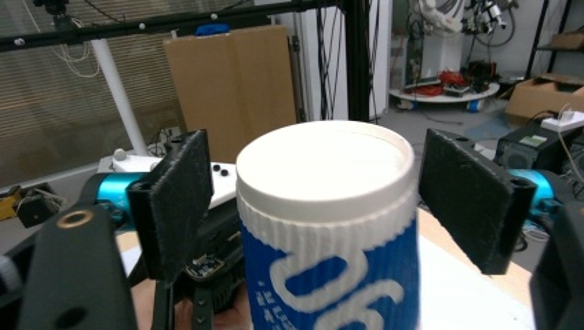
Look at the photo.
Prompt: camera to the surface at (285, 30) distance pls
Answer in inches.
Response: The camera is 73.5 inches from the surface at (285, 30).

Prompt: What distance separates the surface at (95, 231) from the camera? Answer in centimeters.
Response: Somewhere near 6.3 centimeters.

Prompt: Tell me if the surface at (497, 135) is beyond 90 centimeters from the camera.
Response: Yes.

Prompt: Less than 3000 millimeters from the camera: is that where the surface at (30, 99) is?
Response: Yes.

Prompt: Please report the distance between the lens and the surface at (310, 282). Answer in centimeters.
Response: Depth: 8.0 centimeters.

